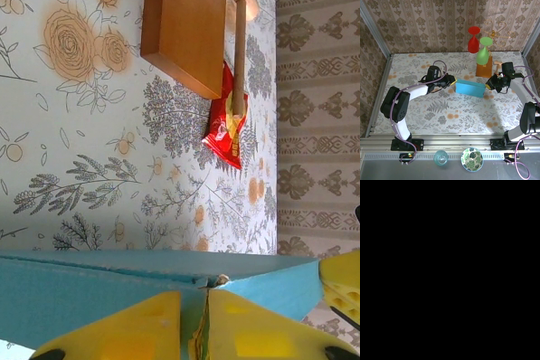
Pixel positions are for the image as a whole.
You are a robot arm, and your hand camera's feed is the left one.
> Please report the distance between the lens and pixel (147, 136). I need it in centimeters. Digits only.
28.7
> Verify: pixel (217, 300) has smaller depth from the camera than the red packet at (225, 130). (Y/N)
Y
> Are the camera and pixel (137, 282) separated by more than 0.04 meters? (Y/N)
Y
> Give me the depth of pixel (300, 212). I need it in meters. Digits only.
0.667
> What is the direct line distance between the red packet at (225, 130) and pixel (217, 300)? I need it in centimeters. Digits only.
32.0
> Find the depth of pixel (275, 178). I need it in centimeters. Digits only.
62.8
